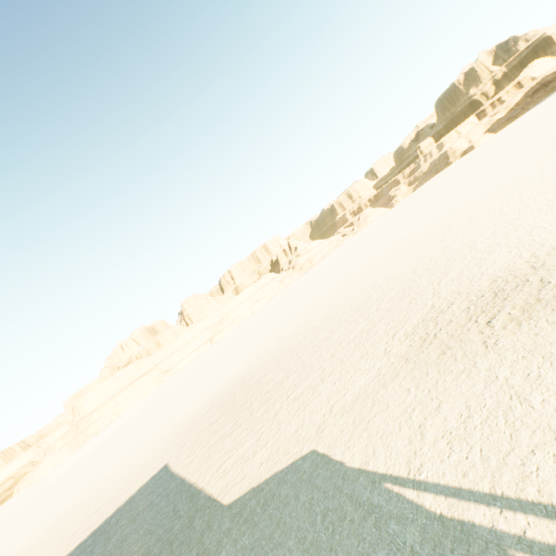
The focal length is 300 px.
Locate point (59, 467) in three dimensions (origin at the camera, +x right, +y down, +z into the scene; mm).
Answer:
(-39763, 34434, 54286)

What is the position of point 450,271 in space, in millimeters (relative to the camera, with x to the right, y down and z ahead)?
(7826, -287, 13341)

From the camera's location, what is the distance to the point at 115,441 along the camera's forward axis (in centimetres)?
4013

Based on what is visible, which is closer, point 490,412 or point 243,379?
point 490,412

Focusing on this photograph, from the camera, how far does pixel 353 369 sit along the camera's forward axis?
438 inches

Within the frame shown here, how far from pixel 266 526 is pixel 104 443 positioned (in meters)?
51.7

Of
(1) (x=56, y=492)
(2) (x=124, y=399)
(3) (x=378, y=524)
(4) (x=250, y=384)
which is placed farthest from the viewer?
(2) (x=124, y=399)

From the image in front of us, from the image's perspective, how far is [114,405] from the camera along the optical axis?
231 ft

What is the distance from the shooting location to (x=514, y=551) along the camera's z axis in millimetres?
3658

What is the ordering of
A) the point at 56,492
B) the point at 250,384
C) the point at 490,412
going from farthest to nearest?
the point at 56,492
the point at 250,384
the point at 490,412

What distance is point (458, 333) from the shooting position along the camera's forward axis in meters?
8.59

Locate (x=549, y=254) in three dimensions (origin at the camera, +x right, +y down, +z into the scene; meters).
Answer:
(8.42, -0.74, 9.11)

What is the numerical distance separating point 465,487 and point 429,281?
35.1 ft

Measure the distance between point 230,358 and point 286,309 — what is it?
1145 cm

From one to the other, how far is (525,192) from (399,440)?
1712cm

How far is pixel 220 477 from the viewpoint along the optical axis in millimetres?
10585

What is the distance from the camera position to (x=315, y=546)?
5.58 metres

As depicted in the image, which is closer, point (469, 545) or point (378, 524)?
point (469, 545)

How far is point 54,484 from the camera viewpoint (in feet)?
140

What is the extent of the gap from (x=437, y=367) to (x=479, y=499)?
3763 millimetres

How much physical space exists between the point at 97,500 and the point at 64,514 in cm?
591

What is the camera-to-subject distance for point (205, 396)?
85.7ft

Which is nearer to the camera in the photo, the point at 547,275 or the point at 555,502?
the point at 555,502
